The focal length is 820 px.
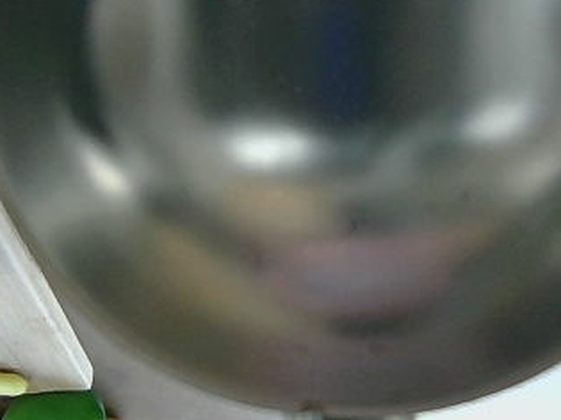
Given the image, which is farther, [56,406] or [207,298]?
[56,406]

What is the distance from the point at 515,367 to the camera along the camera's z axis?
0.358 ft

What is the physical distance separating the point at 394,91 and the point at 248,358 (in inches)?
1.59

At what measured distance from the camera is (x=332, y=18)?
111 millimetres

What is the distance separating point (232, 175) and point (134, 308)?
0.070ft

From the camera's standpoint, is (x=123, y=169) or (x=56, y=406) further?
(x=56, y=406)

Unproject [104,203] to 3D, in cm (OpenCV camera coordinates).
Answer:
(-2.3, -0.1, 10.7)

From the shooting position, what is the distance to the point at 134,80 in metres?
0.11

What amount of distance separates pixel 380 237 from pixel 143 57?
0.129ft

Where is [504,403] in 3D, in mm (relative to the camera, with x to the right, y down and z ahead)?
(162, 140, 601)

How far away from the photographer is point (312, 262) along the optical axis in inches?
4.18

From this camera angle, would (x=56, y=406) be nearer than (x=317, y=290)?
No

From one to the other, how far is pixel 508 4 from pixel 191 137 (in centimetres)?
4.7

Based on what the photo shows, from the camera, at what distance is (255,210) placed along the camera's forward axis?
108mm

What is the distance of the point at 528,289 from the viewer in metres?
0.11

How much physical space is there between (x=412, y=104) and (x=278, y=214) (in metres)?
0.02

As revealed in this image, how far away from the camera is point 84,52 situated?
0.360 ft

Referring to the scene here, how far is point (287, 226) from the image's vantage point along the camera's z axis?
0.11 metres

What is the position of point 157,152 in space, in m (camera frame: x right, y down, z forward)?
(-0.016, -0.008, 0.108)

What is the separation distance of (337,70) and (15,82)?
0.141 feet

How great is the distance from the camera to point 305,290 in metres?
0.10
